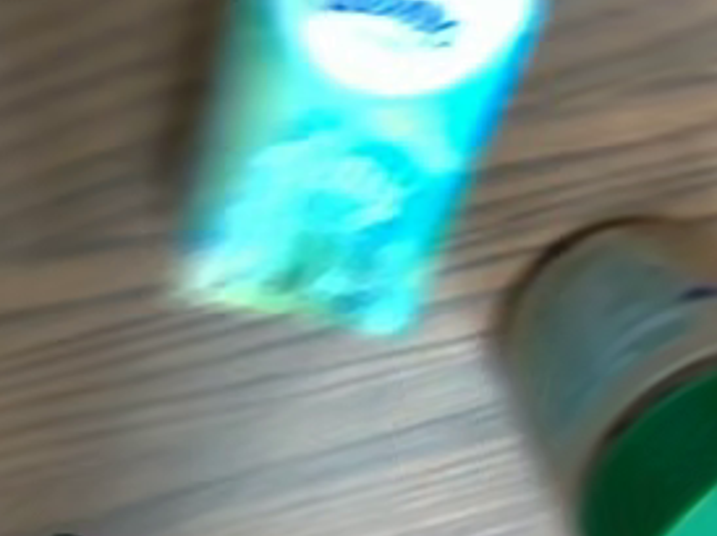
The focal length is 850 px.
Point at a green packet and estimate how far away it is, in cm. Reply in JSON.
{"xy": [378, 37], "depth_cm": 14.3}
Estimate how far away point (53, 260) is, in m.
0.184
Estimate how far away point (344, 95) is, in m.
0.146
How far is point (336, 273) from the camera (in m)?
0.164
